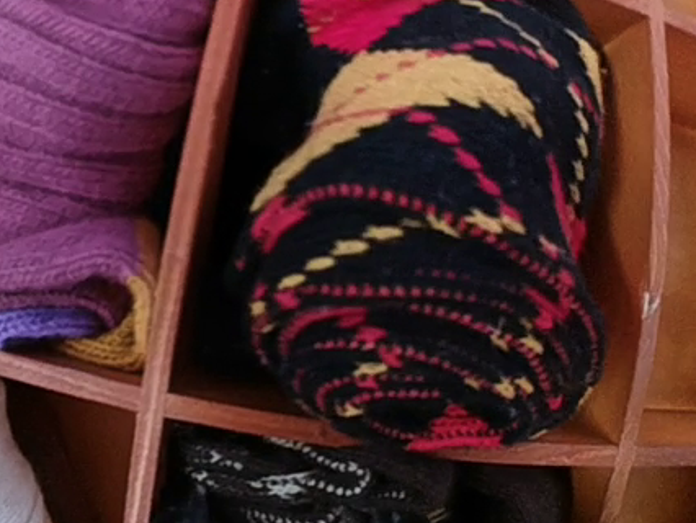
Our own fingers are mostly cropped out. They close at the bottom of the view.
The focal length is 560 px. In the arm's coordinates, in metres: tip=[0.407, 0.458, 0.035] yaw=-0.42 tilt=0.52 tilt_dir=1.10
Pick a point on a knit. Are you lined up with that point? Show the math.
Knit: at (417, 304)
Going straight down, the gripper lands at: (287, 505)
Offset right in the picture ≈ 0.014 m
Offset up in the picture ≈ 0.040 m
Picture right, in the arm's axes = (cos(yaw), sin(yaw)) = (cos(-0.42), sin(-0.42)) = (0.913, -0.408)
Picture up, in the arm's axes = (-sin(yaw), cos(yaw)) = (0.408, 0.913)
Move = offset right * picture right + offset up * picture up = 0.014 * (0.913, -0.408) + 0.040 * (0.408, 0.913) = (0.029, 0.031) m
Goal = tip + move = (0.407, 0.458) + (0.029, 0.031) = (0.436, 0.489) m
Length of the move = sqrt(0.029^2 + 0.031^2) = 0.042 m
Lined up (within 0.02 m)? 0.042 >= 0.02, so no
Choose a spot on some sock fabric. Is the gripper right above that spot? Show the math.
Sock fabric: at (36, 92)
Going straight down, the gripper lands at: (287, 505)
Offset right in the picture ≈ -0.039 m
Offset up in the picture ≈ 0.072 m
Picture right, in the arm's axes = (cos(yaw), sin(yaw)) = (cos(-0.42), sin(-0.42)) = (0.913, -0.408)
Picture up, in the arm's axes = (-sin(yaw), cos(yaw)) = (0.408, 0.913)
Move = offset right * picture right + offset up * picture up = -0.039 * (0.913, -0.408) + 0.072 * (0.408, 0.913) = (-0.006, 0.082) m
Goal = tip + move = (0.407, 0.458) + (-0.006, 0.082) = (0.401, 0.540) m
Length of the move = sqrt((-0.006)^2 + 0.082^2) = 0.082 m
Lined up (within 0.02 m)? 0.082 >= 0.02, so no
